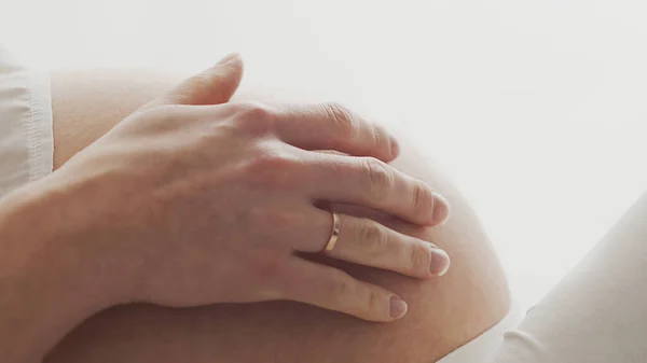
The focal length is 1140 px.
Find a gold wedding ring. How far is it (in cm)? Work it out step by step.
Pixel: (333, 234)
Opposite edges: (329, 251), (336, 213)
Apparent size = √((336 - 329)² + (251 - 213)²) = 39 px
Actual size ≈ 1.8 cm
Depth = focal length × actual size / apparent size = 1140 × 1.8 / 39 = 52.6 cm
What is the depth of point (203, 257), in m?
0.522
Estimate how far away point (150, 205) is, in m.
0.518
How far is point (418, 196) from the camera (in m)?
0.561
